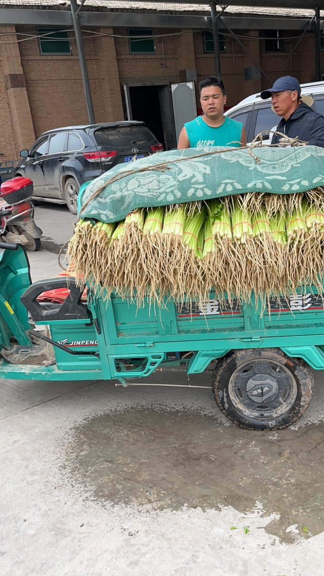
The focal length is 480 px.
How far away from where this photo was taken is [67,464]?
9.89 feet

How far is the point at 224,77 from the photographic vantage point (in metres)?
20.7

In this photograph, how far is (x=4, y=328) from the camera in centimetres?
391

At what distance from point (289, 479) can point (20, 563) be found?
144 cm

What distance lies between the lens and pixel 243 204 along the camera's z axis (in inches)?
102

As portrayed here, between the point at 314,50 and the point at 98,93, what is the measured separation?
10.8 meters

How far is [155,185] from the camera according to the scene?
2676 millimetres

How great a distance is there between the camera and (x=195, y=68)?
1959 centimetres

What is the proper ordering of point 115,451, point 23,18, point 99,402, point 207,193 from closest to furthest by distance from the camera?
point 207,193, point 115,451, point 99,402, point 23,18

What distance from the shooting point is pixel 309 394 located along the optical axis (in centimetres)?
302

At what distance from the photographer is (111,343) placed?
122 inches

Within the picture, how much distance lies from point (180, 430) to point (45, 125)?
16.2 metres

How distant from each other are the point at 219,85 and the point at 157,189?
5.55 ft

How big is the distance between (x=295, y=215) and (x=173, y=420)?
1.64 m

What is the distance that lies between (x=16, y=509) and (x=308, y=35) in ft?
79.0

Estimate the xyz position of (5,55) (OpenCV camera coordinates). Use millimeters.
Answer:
(-5129, -7618, 15866)

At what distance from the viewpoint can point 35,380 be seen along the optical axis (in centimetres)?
397

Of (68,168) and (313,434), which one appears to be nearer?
(313,434)

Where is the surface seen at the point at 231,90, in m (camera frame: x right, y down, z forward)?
(2.99, -8.47, 20.64)

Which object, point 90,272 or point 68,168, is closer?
point 90,272

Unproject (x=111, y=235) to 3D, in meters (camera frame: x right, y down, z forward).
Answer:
(-0.29, -0.29, 2.73)

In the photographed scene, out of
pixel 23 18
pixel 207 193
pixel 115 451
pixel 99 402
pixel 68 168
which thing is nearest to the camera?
pixel 207 193
